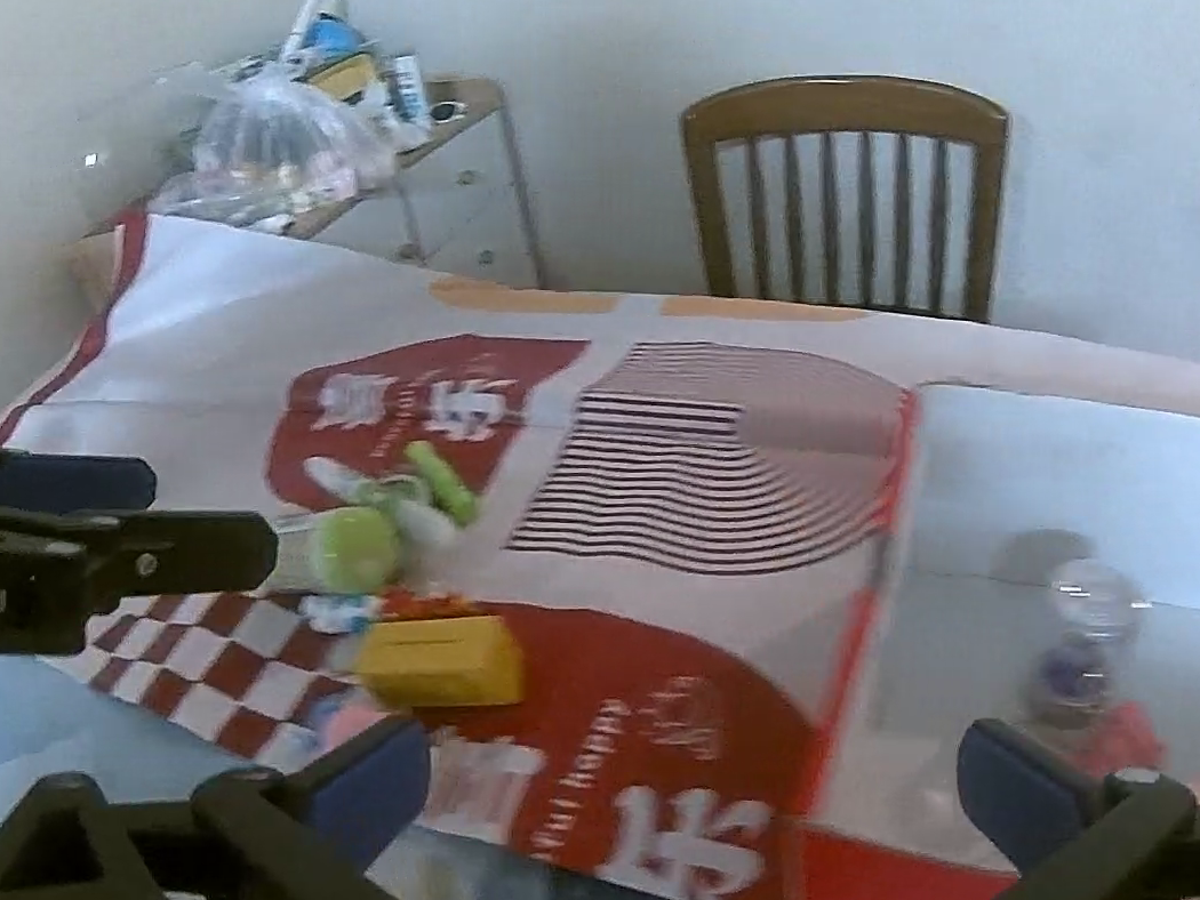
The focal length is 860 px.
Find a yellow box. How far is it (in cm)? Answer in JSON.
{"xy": [414, 664], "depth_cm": 37.5}
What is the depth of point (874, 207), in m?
1.186
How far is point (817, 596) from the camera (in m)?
0.420
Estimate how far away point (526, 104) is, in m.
1.228
